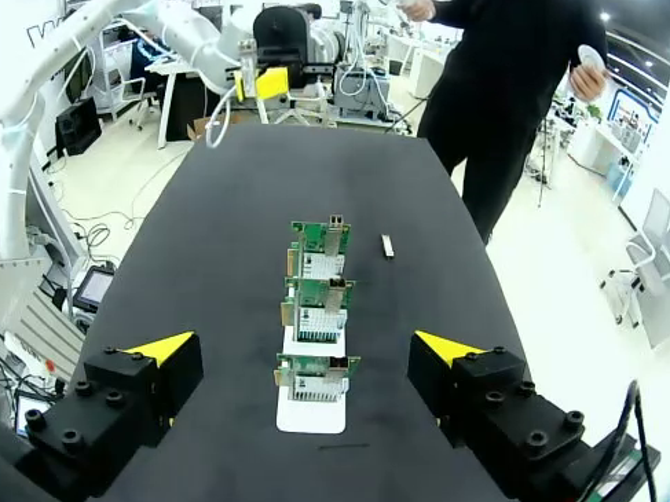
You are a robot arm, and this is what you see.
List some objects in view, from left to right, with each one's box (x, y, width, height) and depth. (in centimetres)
1. black tablet device: [73, 265, 41, 49]; 78.3 cm
2. white office chair: [120, 77, 35, 54]; 292.6 cm
3. white desk: [146, 61, 51, 88]; 173.7 cm
4. white office chair: [274, 81, 56, 46]; 253.4 cm
5. green circuit board: [275, 353, 85, 32]; 21.9 cm
6. green circuit board: [286, 278, 69, 31]; 27.2 cm
7. green circuit board: [292, 216, 59, 38]; 32.0 cm
8. white desk: [387, 34, 33, 40]; 430.5 cm
9. white desk: [409, 48, 38, 51]; 313.7 cm

